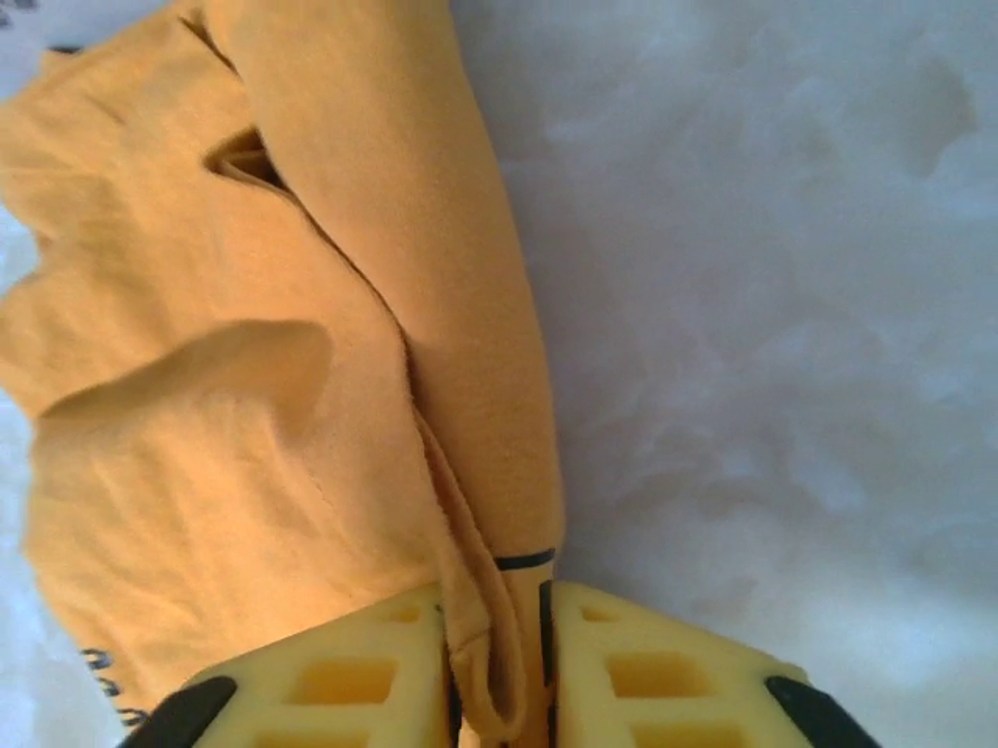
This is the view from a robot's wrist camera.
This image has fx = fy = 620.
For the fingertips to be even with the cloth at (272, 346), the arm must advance 0.058 meters.
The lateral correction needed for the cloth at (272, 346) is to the left.
